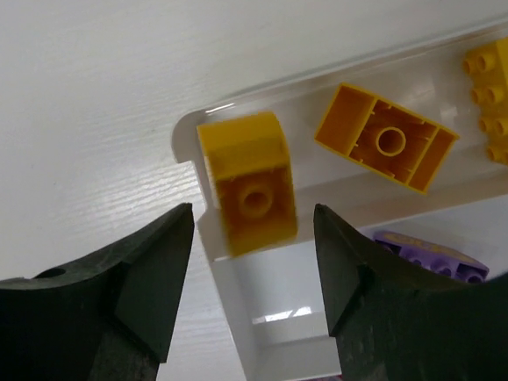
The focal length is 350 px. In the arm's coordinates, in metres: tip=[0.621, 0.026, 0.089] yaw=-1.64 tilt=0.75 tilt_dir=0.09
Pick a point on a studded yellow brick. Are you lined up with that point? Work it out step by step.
Studded yellow brick: at (507, 100)
Spot straight below the gripper: (257, 205)
Error right in the image ≈ 0.115 m
Error up in the image ≈ 0.048 m
Image right, in the arm's axes = (cos(yaw), sin(yaw)) = (cos(-1.64), sin(-1.64)) = (-0.069, -0.998)
Image up, in the arm's axes = (-sin(yaw), cos(yaw)) = (0.998, -0.069)
Move = error right · image right + error up · image up = 0.115 · (-0.069, -0.998) + 0.048 · (0.998, -0.069) = (0.040, -0.118) m
Goal = tip + move = (0.621, 0.026) + (0.040, -0.118) = (0.661, -0.092) m
Distance to move = √(0.040² + (-0.118)²) = 0.125 m
Lined up (within 0.02 m)? 0.125 ≥ 0.02, so no
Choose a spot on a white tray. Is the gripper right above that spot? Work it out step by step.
White tray: at (271, 289)
Spot straight below the gripper: (257, 205)
Error right in the image ≈ 0.001 m
Error up in the image ≈ -0.067 m
Image right, in the arm's axes = (cos(yaw), sin(yaw)) = (cos(-1.64), sin(-1.64)) = (-0.069, -0.998)
Image up, in the arm's axes = (-sin(yaw), cos(yaw)) = (0.998, -0.069)
Move = error right · image right + error up · image up = 0.001 · (-0.069, -0.998) + (-0.067) · (0.998, -0.069) = (-0.067, 0.004) m
Goal = tip + move = (0.621, 0.026) + (-0.067, 0.004) = (0.554, 0.030) m
Distance to move = √((-0.067)² + 0.004²) = 0.067 m
Lined up (within 0.02 m)? 0.067 ≥ 0.02, so no
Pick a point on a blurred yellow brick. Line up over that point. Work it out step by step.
Blurred yellow brick: at (244, 180)
Spot straight below the gripper: (257, 205)
Error right in the image ≈ -0.005 m
Error up in the image ≈ 0.012 m
Image right, in the arm's axes = (cos(yaw), sin(yaw)) = (cos(-1.64), sin(-1.64)) = (-0.069, -0.998)
Image up, in the arm's axes = (-sin(yaw), cos(yaw)) = (0.998, -0.069)
Move = error right · image right + error up · image up = -0.005 · (-0.069, -0.998) + 0.012 · (0.998, -0.069) = (0.012, 0.004) m
Goal = tip + move = (0.621, 0.026) + (0.012, 0.004) = (0.633, 0.030) m
Distance to move = √(0.012² + 0.004²) = 0.013 m
Lined up already (within 0.02 m)? 0.013 < 0.02, so yes
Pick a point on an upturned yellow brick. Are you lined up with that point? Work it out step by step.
Upturned yellow brick: at (385, 138)
Spot straight below the gripper: (257, 205)
Error right in the image ≈ 0.060 m
Error up in the image ≈ 0.030 m
Image right, in the arm's axes = (cos(yaw), sin(yaw)) = (cos(-1.64), sin(-1.64)) = (-0.069, -0.998)
Image up, in the arm's axes = (-sin(yaw), cos(yaw)) = (0.998, -0.069)
Move = error right · image right + error up · image up = 0.060 · (-0.069, -0.998) + 0.030 · (0.998, -0.069) = (0.026, -0.062) m
Goal = tip + move = (0.621, 0.026) + (0.026, -0.062) = (0.647, -0.036) m
Distance to move = √(0.026² + (-0.062)²) = 0.067 m
Lined up (within 0.02 m)? 0.067 ≥ 0.02, so no
